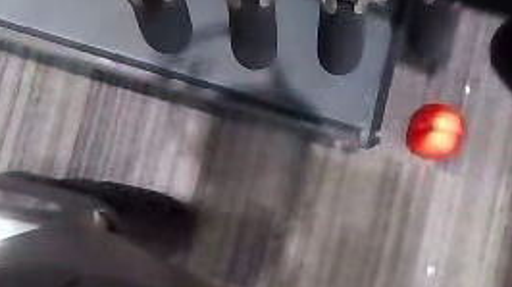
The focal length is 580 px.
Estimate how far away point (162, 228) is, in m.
0.530
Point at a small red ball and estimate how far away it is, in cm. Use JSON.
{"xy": [435, 128], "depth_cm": 54.2}
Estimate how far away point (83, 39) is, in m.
0.416
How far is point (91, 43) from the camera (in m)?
0.418
